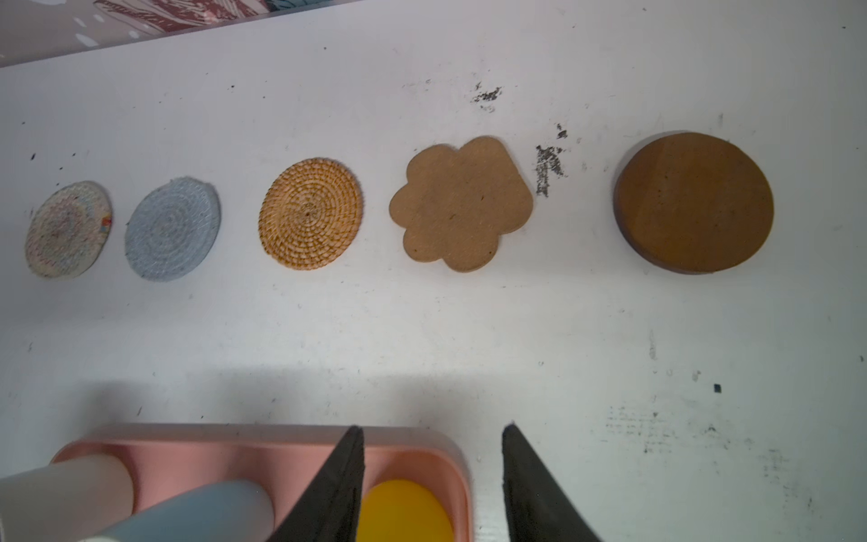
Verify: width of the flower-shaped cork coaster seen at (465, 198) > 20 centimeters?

No.

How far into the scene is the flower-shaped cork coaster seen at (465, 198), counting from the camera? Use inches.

10.8 inches.

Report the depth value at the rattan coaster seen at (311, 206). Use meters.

0.299 meters.

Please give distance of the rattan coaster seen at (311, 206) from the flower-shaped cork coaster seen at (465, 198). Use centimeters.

15.0 centimeters.

